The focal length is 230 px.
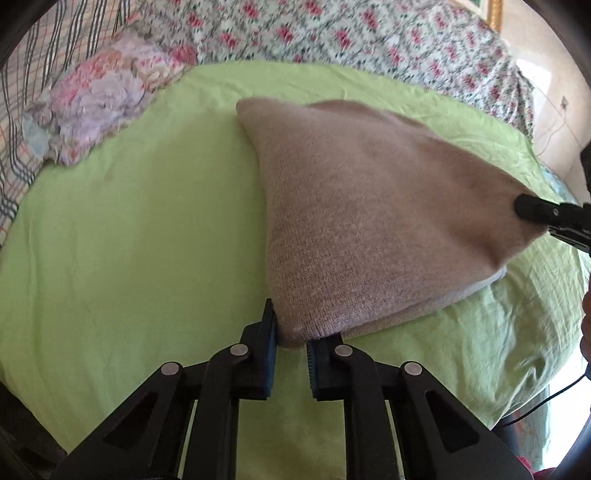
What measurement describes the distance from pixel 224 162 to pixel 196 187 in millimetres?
51

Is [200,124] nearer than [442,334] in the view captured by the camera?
No

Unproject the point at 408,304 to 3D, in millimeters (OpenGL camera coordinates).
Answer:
(62, -31, -106)

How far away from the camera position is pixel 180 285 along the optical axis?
14.8 cm

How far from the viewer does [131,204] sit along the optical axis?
0.20 metres

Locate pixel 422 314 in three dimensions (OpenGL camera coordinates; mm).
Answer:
(90, -47, -132)

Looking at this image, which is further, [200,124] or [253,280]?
[200,124]

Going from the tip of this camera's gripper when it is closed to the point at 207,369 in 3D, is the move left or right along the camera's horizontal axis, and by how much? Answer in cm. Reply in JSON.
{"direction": "left", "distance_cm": 2.8}

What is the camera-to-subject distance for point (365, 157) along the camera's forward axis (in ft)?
0.54

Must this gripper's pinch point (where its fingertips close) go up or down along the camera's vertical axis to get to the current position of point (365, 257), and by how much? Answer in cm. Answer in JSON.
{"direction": "up", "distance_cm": 2.9}

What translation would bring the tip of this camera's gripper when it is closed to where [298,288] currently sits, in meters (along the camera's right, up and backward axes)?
(0.003, 0.016, 0.029)

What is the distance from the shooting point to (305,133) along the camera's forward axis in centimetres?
18.1

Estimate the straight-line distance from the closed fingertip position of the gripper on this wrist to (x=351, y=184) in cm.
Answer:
8.4

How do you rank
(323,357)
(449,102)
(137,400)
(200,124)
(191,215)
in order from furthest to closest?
(449,102) → (200,124) → (191,215) → (323,357) → (137,400)

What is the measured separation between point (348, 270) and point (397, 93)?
0.56 m

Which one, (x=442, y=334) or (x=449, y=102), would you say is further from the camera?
(x=449, y=102)

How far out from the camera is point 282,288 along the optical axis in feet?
0.35

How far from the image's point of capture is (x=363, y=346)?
0.13 meters

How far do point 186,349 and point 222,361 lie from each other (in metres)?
0.07

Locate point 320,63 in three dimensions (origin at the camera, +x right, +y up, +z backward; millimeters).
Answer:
(74, 471, -441)

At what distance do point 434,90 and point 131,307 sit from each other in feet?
2.68

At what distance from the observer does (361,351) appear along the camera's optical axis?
74mm

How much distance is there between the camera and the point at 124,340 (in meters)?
0.12

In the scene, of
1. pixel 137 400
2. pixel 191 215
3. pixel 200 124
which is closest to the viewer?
pixel 137 400

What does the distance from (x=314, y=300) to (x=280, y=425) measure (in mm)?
80

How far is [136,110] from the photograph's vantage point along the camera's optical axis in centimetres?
34.7

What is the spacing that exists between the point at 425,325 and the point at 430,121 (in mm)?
486
